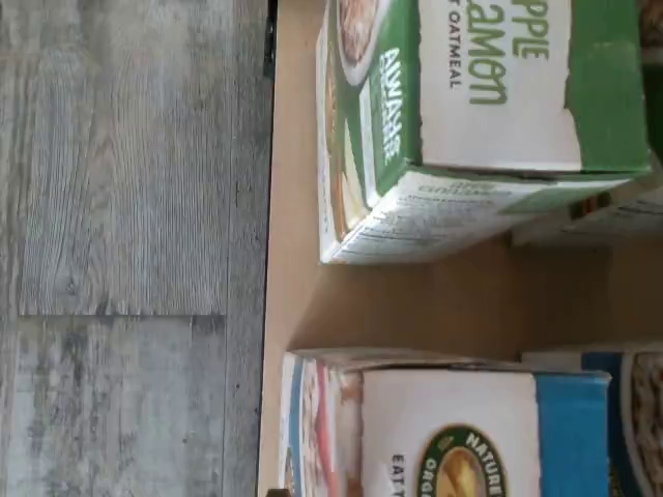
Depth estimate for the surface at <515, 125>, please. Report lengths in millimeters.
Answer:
157mm
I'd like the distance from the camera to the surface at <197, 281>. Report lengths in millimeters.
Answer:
422mm
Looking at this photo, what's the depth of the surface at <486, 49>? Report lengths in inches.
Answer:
6in
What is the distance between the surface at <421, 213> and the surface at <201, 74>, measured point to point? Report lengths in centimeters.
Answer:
30cm
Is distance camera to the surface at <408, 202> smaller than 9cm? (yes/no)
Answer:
no
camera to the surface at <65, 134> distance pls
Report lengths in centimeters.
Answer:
43cm
